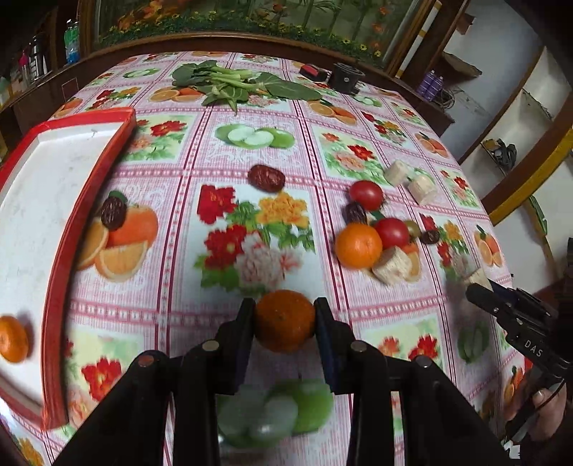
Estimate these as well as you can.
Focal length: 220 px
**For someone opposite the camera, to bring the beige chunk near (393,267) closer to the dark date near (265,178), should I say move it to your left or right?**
right

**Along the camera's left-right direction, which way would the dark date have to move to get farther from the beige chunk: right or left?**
left

